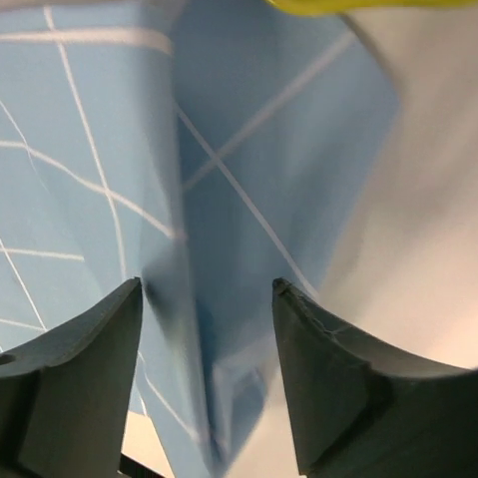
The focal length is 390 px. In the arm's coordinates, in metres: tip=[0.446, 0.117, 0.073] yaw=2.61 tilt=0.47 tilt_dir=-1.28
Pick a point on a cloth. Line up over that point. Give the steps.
Cloth: at (222, 229)
Spot straight below the gripper: (206, 283)
Error right in the image ≈ -0.007 m, after correcting for the viewing angle (in raw pixels, the point is right of the landing spot)
Error up in the image ≈ 0.000 m
Image right, in the arm's axes = (cos(yaw), sin(yaw)) = (cos(2.61), sin(2.61)) = (-0.862, 0.507)
Image up, in the arm's axes = (-sin(yaw), cos(yaw)) = (-0.507, -0.862)
Move = error right × image right + error up × image up = -0.007 × (-0.862, 0.507) + 0.000 × (-0.507, -0.862) = (0.006, -0.004) m
Target = tip + move = (0.446, 0.117) + (0.006, -0.004) = (0.452, 0.113) m
Length of the move = √(0.006² + (-0.004)²) = 0.007 m
Lined up already (within 0.02 m)? 0.007 < 0.02, so yes
